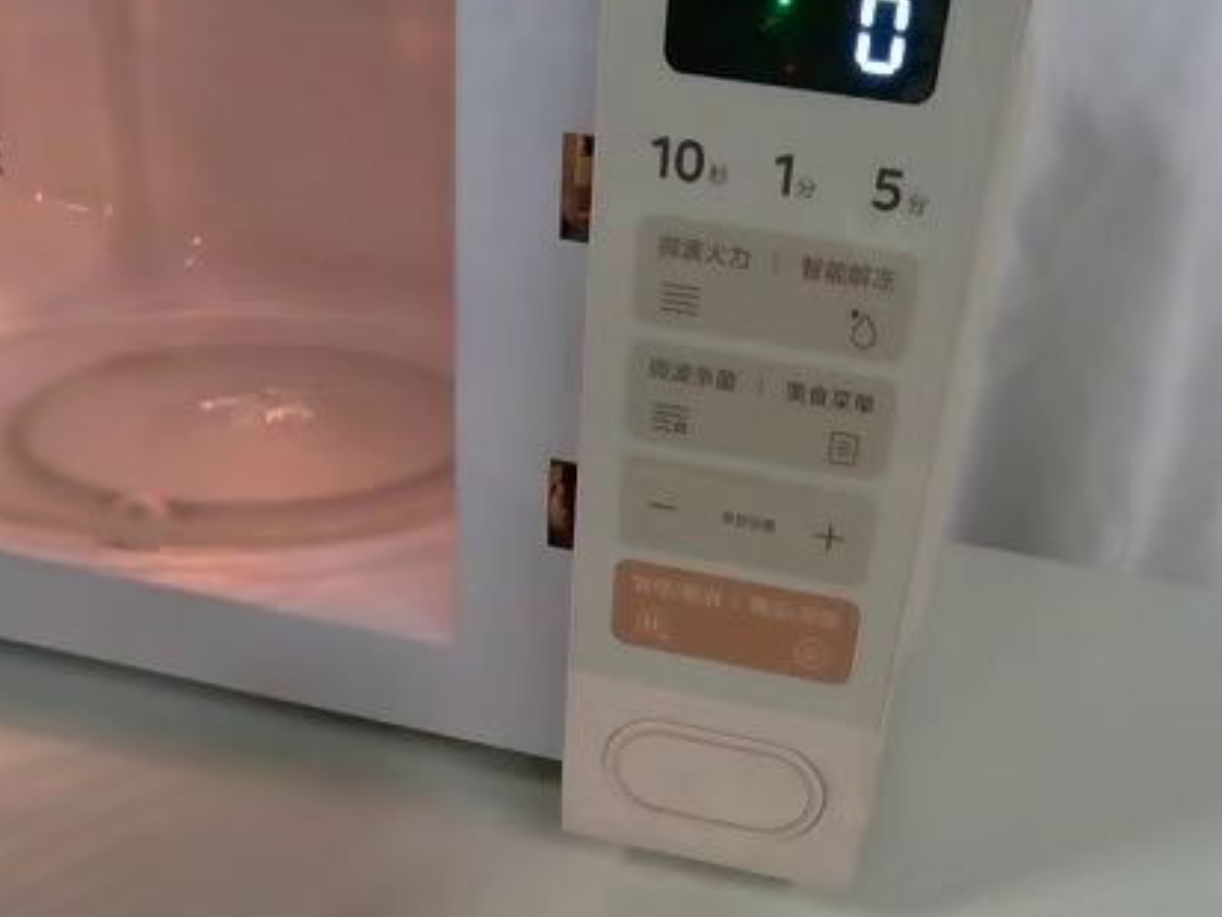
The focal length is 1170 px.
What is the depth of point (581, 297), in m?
0.252
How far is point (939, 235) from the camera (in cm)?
23.1
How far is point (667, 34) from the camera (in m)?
0.224
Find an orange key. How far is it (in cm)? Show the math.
Pixel: (741, 622)
Edges: (614, 600), (856, 644)
Size in pixels = √((856 − 614)² + (644 − 600)²) = 246 px
True size ≈ 5.9 cm
Depth = focal length × true size / size in pixels = 1170 × 5.9 / 246 = 28.1 cm
